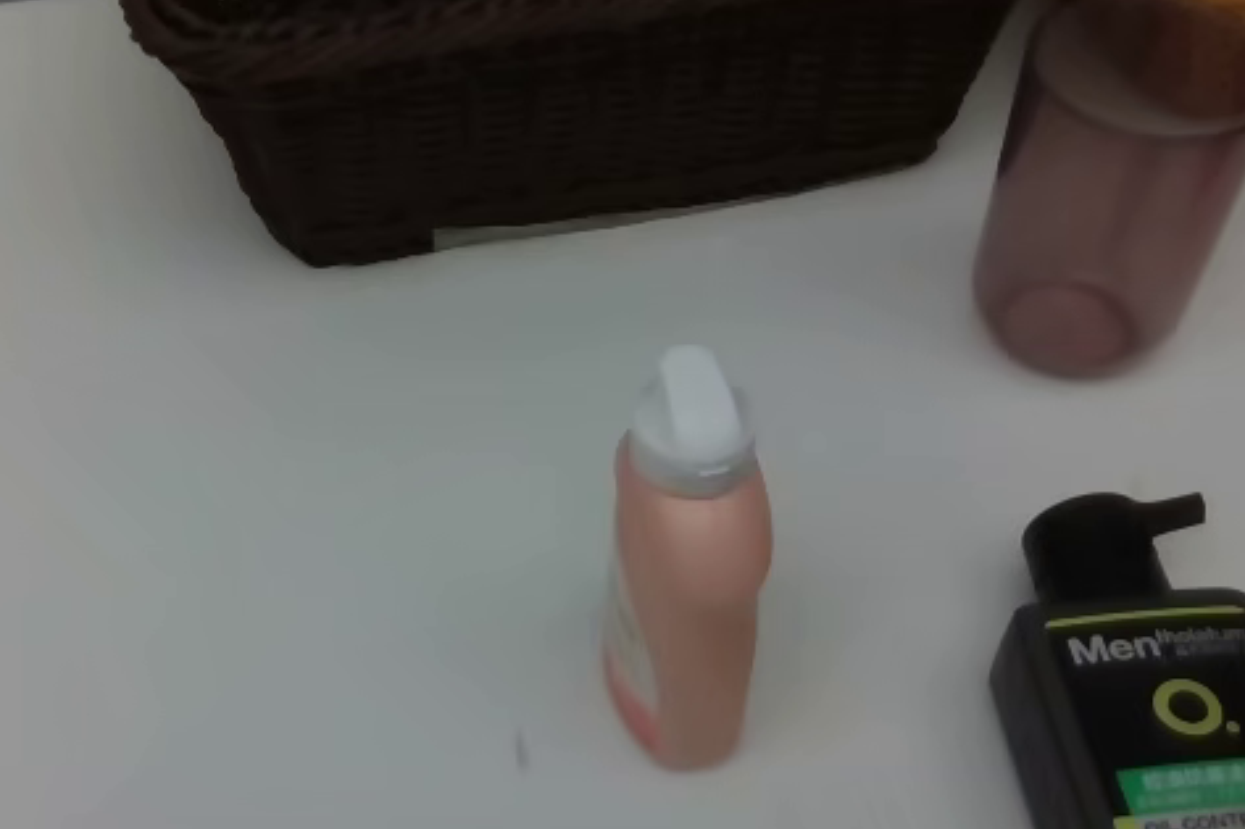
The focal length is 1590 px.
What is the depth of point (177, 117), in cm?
58.6
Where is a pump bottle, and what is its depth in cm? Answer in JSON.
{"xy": [1188, 727], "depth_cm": 37.7}
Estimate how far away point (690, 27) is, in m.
0.473
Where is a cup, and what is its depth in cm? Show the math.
Location: (1114, 201)
Edge pixels: (1021, 365), (1187, 1)
Apparent span = sqrt((1187 - 1021)**2 + (365 - 1)**2) = 400 px
Real span ~ 11.2 cm
Distance = focal length * real span / apparent span = 1590 * 11.2 / 400 = 44.5 cm
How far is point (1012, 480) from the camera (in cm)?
47.6
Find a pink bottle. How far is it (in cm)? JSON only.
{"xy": [688, 585], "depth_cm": 35.6}
